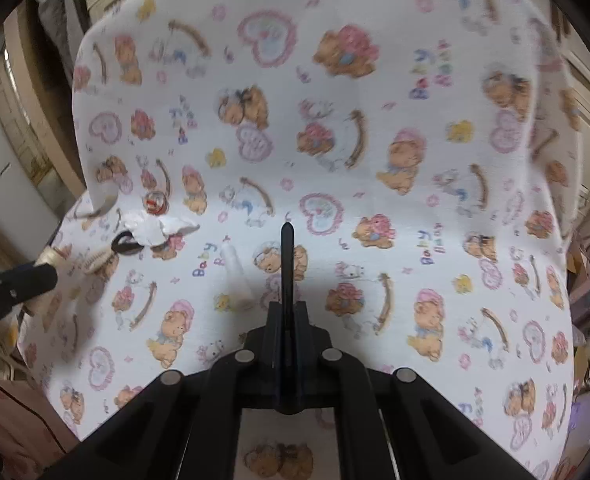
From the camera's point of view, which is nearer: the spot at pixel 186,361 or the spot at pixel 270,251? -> the spot at pixel 186,361
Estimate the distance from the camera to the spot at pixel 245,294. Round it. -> ~15 cm
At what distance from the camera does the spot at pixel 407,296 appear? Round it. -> ~14 cm
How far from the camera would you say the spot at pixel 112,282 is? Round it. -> ~16 cm
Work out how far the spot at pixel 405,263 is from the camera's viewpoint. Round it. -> ~16 cm
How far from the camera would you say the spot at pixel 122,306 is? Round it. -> ~15 cm
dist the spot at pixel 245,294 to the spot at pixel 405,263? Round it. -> ~11 cm
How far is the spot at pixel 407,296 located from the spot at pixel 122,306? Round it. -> ~21 cm
